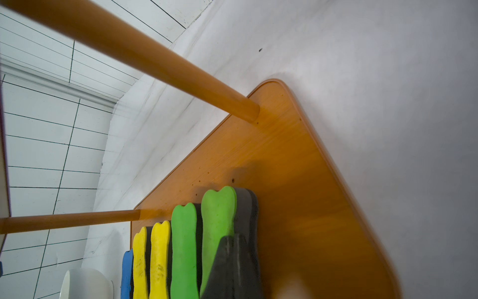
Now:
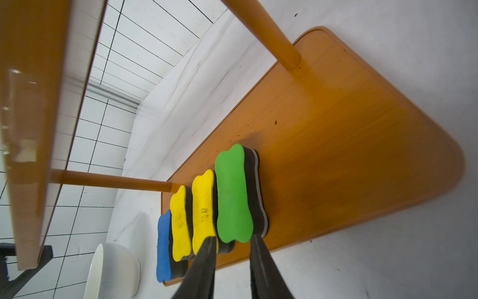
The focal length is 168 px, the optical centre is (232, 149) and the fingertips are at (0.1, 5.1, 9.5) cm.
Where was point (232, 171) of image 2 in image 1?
[185, 234]
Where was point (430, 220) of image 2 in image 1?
out of view
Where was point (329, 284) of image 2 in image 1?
out of view
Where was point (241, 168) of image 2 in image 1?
[193, 235]
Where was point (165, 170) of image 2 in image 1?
[137, 191]
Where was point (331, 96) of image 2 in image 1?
[284, 171]
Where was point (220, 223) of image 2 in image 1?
[173, 290]
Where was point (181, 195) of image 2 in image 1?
[142, 238]
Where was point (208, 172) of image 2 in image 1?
[165, 224]
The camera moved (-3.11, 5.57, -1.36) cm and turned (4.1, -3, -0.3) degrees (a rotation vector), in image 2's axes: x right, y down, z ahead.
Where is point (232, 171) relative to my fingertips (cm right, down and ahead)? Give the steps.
Match in image 1: (185, 234)
Lens distortion: small
With the camera's turn undone = (185, 234) rotated by (-4.1, 3, 0.3) degrees = (192, 248)
Parallax in y = 248 - 171 = 77 px
Pixels from centre = 248 - 149 = 99 px
Depth = (focal length × move down - pixels from centre × move ahead) / parallax = (168 × 5.57 - 99 × (-1.36)) / 77 = (935.76 - (-134.64)) / 77 = 1070.4 / 77 = 13.9 cm
Right of the camera = (x - centre x) × depth / focal length = (232 - 232) × 13.9 / 168 = 0.0 cm
Down from the camera = (y - centre y) × depth / focal length = (171 - 149) × 13.9 / 168 = 1.8 cm
Offset = (right, down, depth) - fingertips = (0.0, 1.8, 13.9) - (0.1, 5.1, 9.5) = (-0.1, -3.3, 4.4) cm
Would closing now pinch that exact spot? no
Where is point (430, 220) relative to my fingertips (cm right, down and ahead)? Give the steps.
Match in image 1: out of view, so can't triangulate
Estimated depth ≈ 7.8 cm
Right of the camera ≈ 9.2 cm
Down from the camera ≈ 3.1 cm
Offset = (right, down, depth) - fingertips = (9.2, 3.1, 7.8) - (0.1, 5.1, 9.5) = (9.1, -2.0, -1.7) cm
Would closing now pinch that exact spot? no
